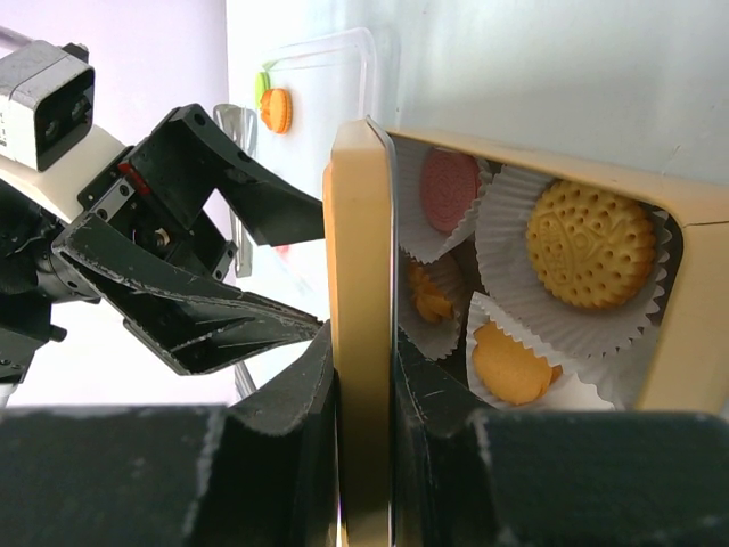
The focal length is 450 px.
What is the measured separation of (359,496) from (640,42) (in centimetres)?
16.6

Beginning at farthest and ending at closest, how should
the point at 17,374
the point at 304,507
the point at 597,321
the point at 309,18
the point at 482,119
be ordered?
the point at 309,18 → the point at 17,374 → the point at 482,119 → the point at 597,321 → the point at 304,507

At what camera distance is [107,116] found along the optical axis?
2.434ft

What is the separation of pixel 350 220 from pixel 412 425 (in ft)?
0.132

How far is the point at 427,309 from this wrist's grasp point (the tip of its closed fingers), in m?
0.109

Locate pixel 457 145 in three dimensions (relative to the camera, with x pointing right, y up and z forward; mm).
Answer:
(36, 53, 181)

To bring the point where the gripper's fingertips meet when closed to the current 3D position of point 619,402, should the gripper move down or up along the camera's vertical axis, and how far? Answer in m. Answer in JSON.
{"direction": "down", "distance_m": 0.021}

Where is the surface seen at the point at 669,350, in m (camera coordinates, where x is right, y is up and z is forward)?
(0.070, -0.017, 0.104)

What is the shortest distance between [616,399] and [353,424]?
0.086 m

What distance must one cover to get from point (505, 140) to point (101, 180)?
0.199 m

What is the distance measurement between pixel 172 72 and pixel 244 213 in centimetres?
61.6

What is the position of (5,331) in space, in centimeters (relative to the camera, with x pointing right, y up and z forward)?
(-22.1, -3.3, 26.7)

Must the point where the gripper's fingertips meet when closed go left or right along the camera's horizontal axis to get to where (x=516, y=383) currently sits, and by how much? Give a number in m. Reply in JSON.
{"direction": "right", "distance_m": 0.064}

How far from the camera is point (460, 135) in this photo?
229 millimetres

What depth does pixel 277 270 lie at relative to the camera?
0.587m

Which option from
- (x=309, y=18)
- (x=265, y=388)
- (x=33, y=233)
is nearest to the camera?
(x=265, y=388)

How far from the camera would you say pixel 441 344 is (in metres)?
0.238

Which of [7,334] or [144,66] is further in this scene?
[144,66]

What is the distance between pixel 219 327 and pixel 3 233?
5.08 inches

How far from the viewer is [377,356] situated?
9.5cm

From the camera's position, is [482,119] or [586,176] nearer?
[586,176]

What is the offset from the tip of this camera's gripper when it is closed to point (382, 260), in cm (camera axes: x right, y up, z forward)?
(0.4, 2.0, -6.1)

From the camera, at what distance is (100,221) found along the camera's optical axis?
19.6 cm

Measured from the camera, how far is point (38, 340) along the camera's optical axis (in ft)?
0.935

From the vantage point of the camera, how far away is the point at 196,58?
2.549 feet

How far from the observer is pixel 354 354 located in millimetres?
95

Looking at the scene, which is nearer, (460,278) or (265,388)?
(265,388)
